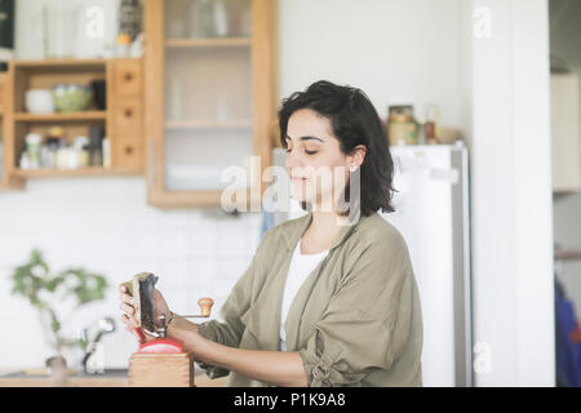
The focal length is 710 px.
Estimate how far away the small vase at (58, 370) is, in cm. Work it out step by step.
Edges: (55, 355), (59, 386)
Actual span ≈ 11.7 cm
Span in the image = √((59 - 55)² + (386 - 355)²) = 31 px
Depth = focal length · actual span / span in the image = 710 · 11.7 / 31 = 268.0 cm
